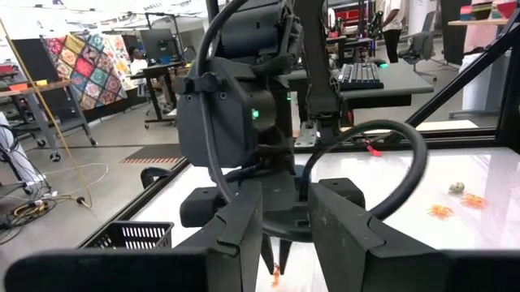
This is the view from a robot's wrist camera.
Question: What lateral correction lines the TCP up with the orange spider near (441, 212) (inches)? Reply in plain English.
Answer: I'd say 10.0 in right.

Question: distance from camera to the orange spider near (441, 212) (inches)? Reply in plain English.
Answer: Roughly 15.1 in from the viewpoint.

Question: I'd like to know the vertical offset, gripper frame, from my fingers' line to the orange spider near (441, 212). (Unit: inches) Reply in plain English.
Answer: Moving 6.5 in down aligns it.

